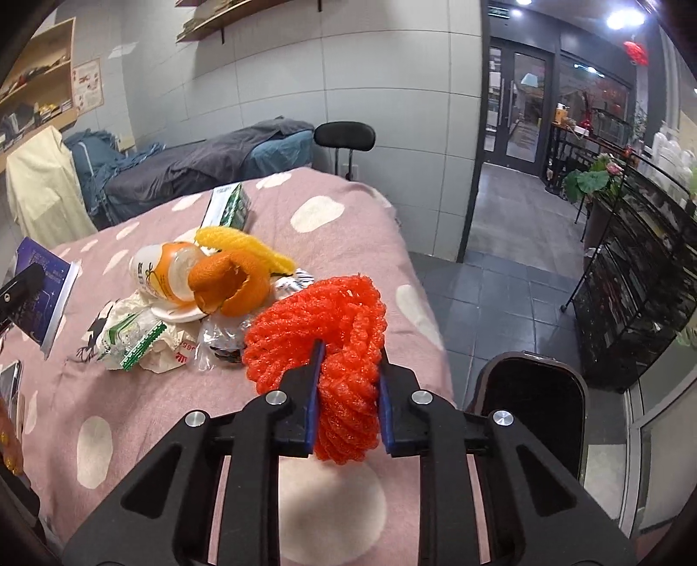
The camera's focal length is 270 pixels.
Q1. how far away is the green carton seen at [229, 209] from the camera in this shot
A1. 31.1 cm.

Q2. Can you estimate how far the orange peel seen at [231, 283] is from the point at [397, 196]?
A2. 127.5 cm.

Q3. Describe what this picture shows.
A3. A black gripper is at a bundle of red mesh-like material over a pink spotted cloth strewn with wrappers, a bottle and orange peel, in a tiled room with an open doorway on the right.

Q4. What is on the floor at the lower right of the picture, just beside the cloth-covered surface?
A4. It is an open black bin.

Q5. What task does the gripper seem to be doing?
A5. Clearing items off a covered surface

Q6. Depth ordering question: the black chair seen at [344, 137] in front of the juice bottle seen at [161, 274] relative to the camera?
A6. No.

